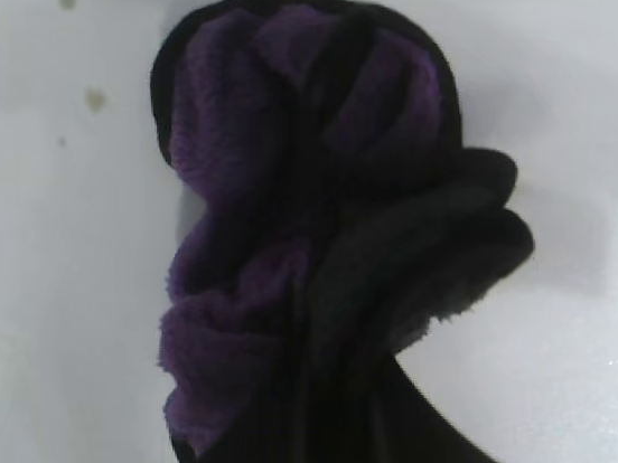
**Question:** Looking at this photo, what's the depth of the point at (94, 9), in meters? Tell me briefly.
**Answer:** The distance from the camera to the point at (94, 9) is 0.171 m.

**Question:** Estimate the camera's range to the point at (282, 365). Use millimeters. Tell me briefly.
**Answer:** The point at (282, 365) is at a depth of 102 mm.

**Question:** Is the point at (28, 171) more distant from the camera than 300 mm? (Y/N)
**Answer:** N

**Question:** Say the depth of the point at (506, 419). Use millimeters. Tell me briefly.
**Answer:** The camera sees the point at (506, 419) at a depth of 161 mm.

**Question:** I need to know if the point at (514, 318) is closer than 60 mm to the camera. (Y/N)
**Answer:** N

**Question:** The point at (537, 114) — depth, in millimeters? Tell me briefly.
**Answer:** The distance from the camera to the point at (537, 114) is 147 mm.

